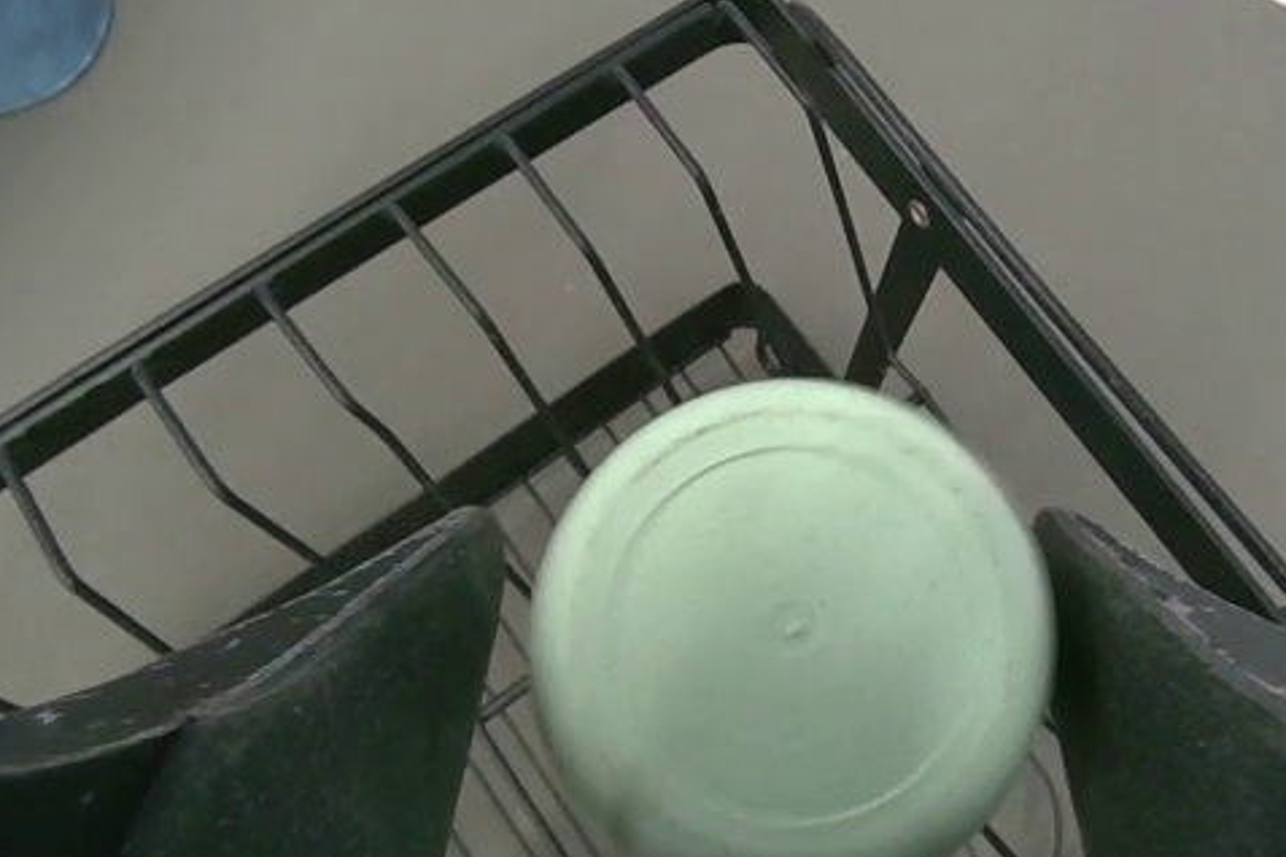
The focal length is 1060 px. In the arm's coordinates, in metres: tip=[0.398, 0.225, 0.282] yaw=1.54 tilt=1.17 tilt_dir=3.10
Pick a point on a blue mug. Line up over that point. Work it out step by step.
Blue mug: at (20, 1)
Where the gripper would land: (763, 532)
Error right in the image ~ -0.292 m
Error up in the image ~ 0.243 m
Image right, in the arm's axes = (cos(yaw), sin(yaw)) = (cos(1.54), sin(1.54)) = (0.031, 1.000)
Image up, in the arm's axes = (-sin(yaw), cos(yaw)) = (-1.000, 0.031)
Move = error right * image right + error up * image up = -0.292 * (0.031, 1.000) + 0.243 * (-1.000, 0.031) = (-0.252, -0.284) m
New position = tip + move = (0.398, 0.225) + (-0.252, -0.284) = (0.146, -0.059) m
Distance to move = sqrt((-0.252)**2 + (-0.284)**2) = 0.380 m
Lined up already (within 0.02 m)? 0.380 >= 0.02, so no
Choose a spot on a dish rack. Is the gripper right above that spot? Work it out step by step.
Dish rack: at (589, 340)
Where the gripper would land: (763, 532)
Error right in the image ~ -0.065 m
Error up in the image ~ 0.119 m
Image right, in the arm's axes = (cos(yaw), sin(yaw)) = (cos(1.54), sin(1.54)) = (0.031, 1.000)
Image up, in the arm's axes = (-sin(yaw), cos(yaw)) = (-1.000, 0.031)
Move = error right * image right + error up * image up = -0.065 * (0.031, 1.000) + 0.119 * (-1.000, 0.031) = (-0.121, -0.061) m
New position = tip + move = (0.398, 0.225) + (-0.121, -0.061) = (0.277, 0.164) m
Distance to move = sqrt((-0.121)**2 + (-0.061)**2) = 0.136 m
Lined up (within 0.02 m)? 0.136 >= 0.02, so no
